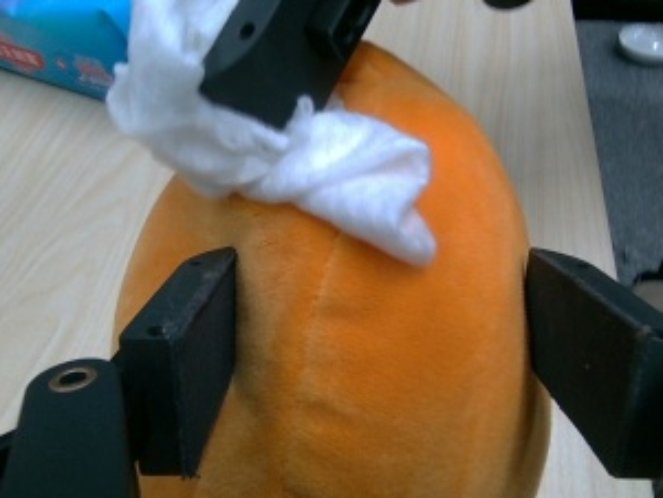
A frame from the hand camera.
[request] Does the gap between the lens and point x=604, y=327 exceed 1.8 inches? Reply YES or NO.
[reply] YES.
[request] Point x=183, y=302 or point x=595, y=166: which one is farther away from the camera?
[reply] Point x=595, y=166.
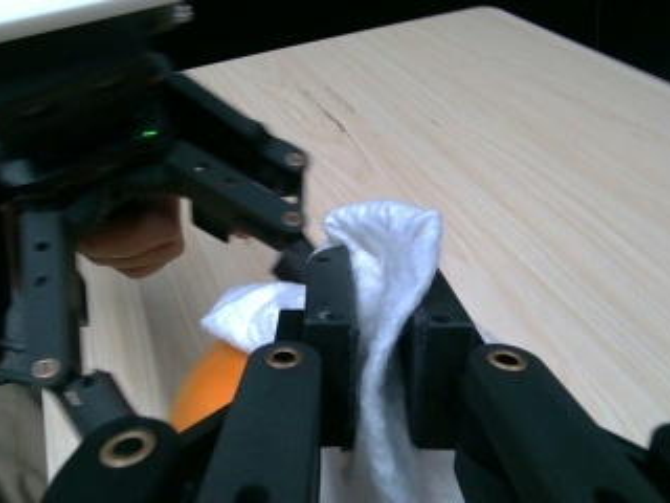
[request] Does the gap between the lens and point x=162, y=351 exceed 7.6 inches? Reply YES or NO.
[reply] YES.
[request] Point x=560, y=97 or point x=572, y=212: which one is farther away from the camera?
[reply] Point x=560, y=97.
